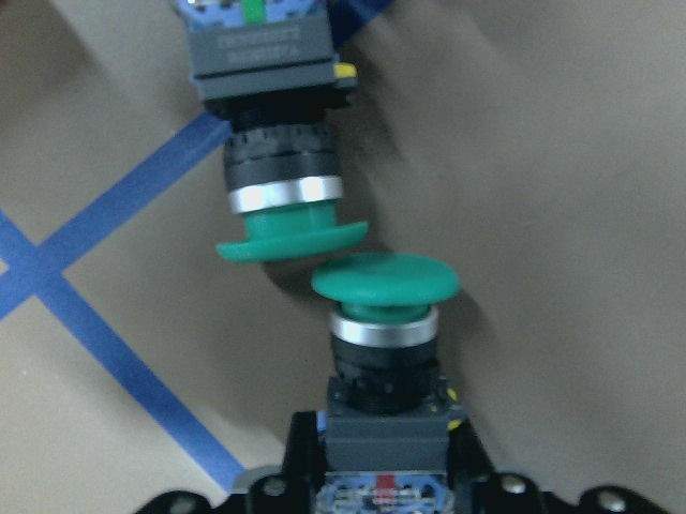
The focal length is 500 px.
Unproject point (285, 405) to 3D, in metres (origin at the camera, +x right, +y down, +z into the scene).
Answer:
(-0.020, 0.047, 0.157)

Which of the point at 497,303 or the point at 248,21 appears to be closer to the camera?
the point at 248,21

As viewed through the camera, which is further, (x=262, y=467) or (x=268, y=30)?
(x=262, y=467)

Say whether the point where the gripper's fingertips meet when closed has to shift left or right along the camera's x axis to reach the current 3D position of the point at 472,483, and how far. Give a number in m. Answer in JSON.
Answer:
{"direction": "right", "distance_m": 0.018}

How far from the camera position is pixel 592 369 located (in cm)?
16.3

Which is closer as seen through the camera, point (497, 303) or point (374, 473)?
point (374, 473)

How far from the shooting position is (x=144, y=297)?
14.8 cm

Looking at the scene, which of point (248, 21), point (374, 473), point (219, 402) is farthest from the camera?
point (219, 402)

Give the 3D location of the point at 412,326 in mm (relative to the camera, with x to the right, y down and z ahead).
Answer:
(16, 17, 124)

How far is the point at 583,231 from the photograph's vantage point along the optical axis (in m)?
0.155

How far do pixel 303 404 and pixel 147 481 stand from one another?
56mm

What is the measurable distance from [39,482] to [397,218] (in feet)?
0.455

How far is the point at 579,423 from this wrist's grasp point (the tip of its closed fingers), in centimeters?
6.6

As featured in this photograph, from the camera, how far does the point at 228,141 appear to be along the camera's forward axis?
0.390ft

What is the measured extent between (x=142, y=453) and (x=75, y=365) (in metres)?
0.034

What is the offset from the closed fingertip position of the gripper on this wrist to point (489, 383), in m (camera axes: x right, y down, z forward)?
(0.034, -0.017, 0.001)

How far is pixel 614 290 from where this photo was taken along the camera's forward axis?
0.523ft

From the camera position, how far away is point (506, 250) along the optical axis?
15.4 cm

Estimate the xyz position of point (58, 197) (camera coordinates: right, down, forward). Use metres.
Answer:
(-0.082, -0.017, 0.141)

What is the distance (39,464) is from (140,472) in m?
0.031

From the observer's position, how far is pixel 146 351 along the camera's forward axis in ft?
0.494

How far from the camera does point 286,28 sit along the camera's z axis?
11.1 cm

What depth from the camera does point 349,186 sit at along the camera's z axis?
0.483 ft

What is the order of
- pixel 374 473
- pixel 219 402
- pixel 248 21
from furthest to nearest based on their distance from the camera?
1. pixel 219 402
2. pixel 374 473
3. pixel 248 21

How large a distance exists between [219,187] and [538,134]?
9.6 cm
